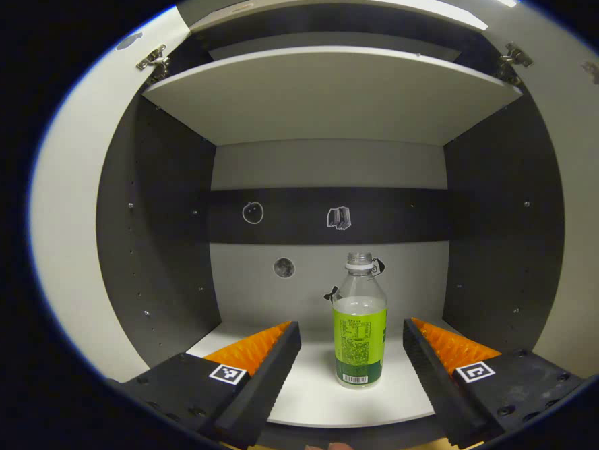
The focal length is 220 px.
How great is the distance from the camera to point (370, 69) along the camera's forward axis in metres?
0.172

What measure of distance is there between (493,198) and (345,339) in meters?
0.304

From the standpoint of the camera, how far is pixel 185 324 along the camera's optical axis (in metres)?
0.307

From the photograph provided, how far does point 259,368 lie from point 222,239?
36.0 cm

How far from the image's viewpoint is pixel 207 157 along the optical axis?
40.1 cm

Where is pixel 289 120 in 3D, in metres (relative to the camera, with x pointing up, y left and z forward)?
(0.196, 0.026, 0.323)

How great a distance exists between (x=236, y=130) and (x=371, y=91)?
24.9cm

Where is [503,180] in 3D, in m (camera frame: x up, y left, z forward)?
(0.072, -0.275, 0.191)

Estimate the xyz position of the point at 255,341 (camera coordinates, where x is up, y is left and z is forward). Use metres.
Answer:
(-0.081, 0.032, 0.116)

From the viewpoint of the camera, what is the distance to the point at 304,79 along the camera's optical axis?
20.7 cm

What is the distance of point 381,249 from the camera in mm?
382

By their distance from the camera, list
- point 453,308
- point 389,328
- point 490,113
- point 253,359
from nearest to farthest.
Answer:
point 253,359 → point 490,113 → point 453,308 → point 389,328

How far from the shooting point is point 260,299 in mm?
414

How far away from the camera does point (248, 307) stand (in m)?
0.418

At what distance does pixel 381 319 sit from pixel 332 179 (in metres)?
0.289

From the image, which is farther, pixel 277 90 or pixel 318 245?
pixel 318 245

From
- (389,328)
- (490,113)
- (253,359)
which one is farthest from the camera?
(389,328)

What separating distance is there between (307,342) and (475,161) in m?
0.488

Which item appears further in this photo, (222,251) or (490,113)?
(222,251)

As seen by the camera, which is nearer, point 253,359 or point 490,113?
point 253,359

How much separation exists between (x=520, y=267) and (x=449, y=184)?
25.5 centimetres

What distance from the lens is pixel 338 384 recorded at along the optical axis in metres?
0.224

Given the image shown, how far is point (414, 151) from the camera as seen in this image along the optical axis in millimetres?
370
